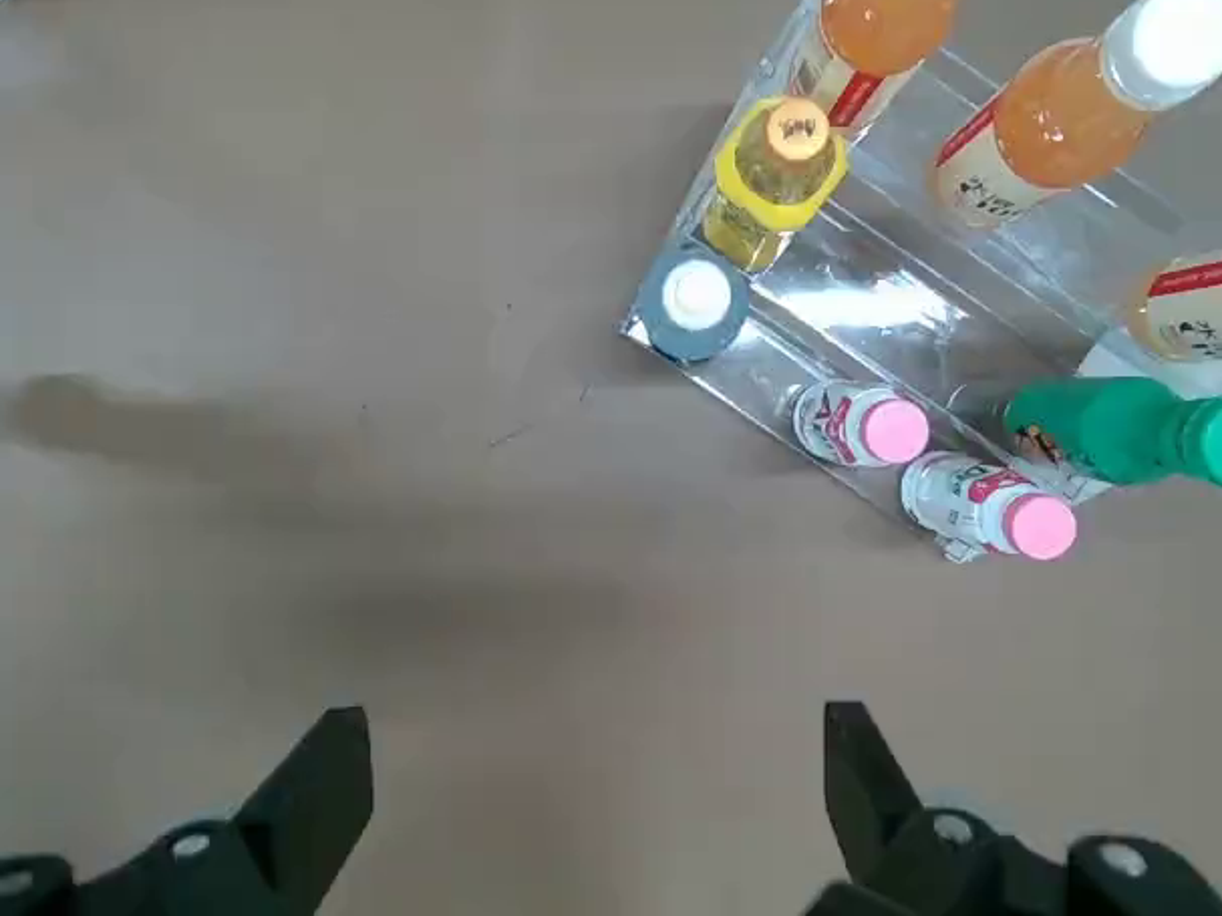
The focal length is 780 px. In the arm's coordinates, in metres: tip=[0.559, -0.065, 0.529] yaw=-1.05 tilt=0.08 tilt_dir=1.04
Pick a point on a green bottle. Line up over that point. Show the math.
Green bottle: pixel (1124, 431)
Going straight down, the gripper lands at: (664, 471)
Error right in the picture ≈ 0.264 m
Error up in the picture ≈ 0.041 m
Picture right, in the arm's axes = (cos(yaw), sin(yaw)) = (cos(-1.05), sin(-1.05)) = (0.498, -0.867)
Picture up, in the arm's axes = (-sin(yaw), cos(yaw)) = (0.867, 0.498)
Move = error right · picture right + error up · picture up = 0.264 · (0.498, -0.867) + 0.041 · (0.867, 0.498) = (0.167, -0.208) m
Target = tip + move = (0.559, -0.065) + (0.167, -0.208) = (0.726, -0.273) m
Length of the move = √(0.167² + (-0.208)²) = 0.267 m
Lined up already (within 0.02 m)? 0.267 ≥ 0.02, so no
